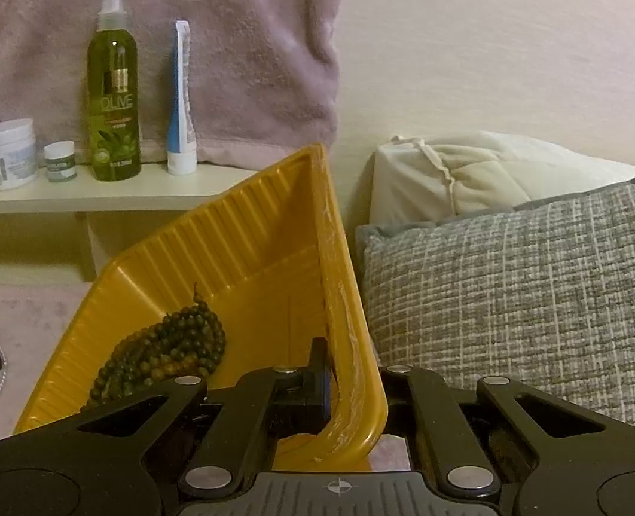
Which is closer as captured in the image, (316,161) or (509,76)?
(316,161)

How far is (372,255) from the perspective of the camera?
1.270 ft

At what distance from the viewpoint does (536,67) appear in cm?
45.2

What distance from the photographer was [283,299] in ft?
0.930

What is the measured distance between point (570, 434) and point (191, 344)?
23.8cm

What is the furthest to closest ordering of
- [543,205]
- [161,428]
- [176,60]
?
[176,60], [543,205], [161,428]

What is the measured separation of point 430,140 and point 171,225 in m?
0.256

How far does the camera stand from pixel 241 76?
1.276 feet

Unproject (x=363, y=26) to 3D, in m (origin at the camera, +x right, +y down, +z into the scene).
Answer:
(0.046, -0.239, 0.418)

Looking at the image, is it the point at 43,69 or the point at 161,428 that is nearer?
the point at 161,428

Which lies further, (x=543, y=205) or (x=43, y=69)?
(x=43, y=69)

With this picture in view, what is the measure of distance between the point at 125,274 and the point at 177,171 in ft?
0.354

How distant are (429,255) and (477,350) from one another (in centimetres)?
9.4

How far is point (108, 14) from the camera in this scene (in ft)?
1.039

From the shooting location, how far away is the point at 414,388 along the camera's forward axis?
0.090 metres

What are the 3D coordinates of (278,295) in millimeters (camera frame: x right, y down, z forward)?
(-26, 25, 294)

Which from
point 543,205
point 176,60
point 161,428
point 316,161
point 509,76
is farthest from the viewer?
point 509,76

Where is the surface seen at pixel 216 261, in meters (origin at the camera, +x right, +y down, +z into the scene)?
(-0.082, 0.003, 0.354)

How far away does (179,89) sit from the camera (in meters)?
0.356

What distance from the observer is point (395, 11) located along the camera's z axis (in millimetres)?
412

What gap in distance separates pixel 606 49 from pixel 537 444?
0.587m

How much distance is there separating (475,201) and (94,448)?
0.363 m

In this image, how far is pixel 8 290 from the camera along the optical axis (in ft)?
1.226
